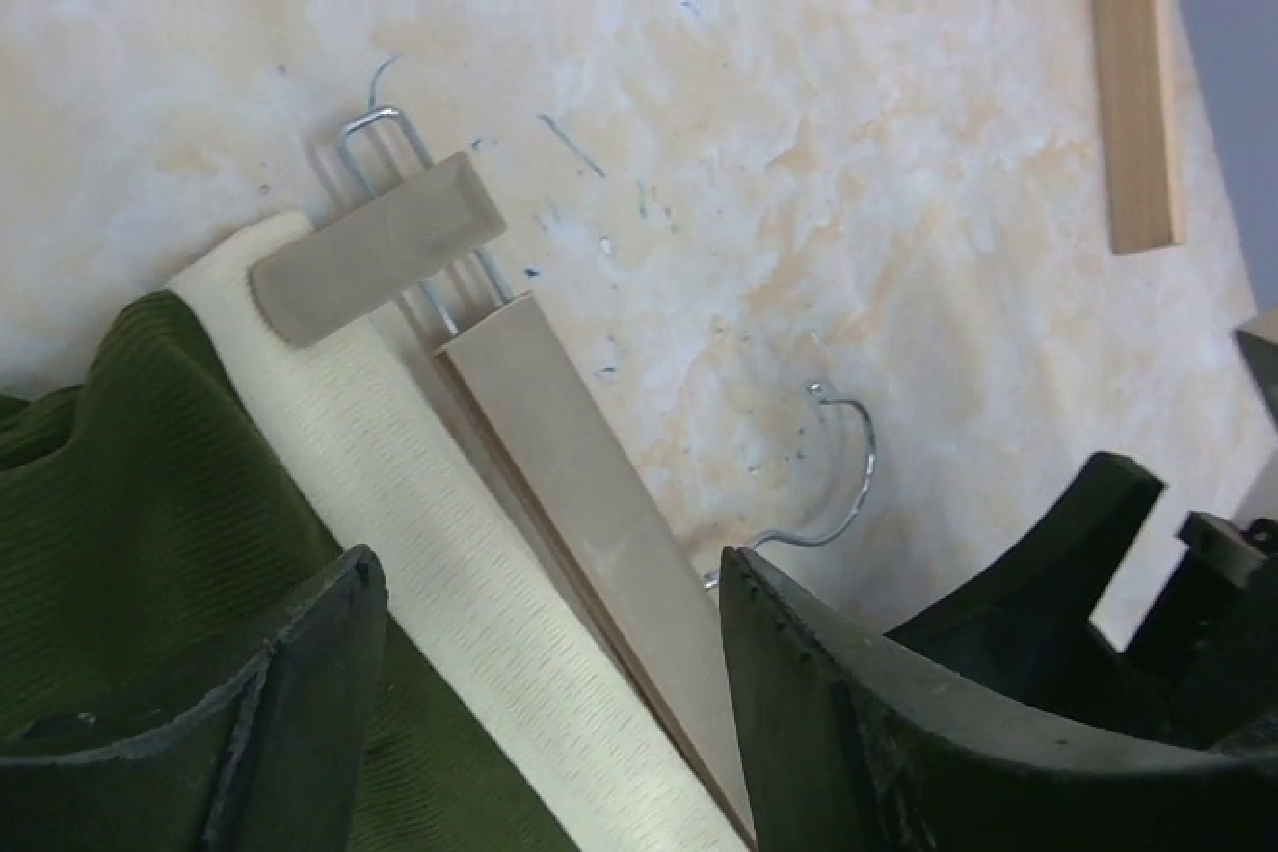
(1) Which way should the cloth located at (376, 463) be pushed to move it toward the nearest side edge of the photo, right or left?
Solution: left
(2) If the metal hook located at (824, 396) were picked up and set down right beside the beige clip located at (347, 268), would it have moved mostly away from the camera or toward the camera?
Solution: toward the camera
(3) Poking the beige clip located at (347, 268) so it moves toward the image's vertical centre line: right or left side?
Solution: left
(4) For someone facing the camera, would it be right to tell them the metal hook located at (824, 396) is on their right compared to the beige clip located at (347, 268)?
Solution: no
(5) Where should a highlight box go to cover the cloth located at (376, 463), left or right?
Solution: left
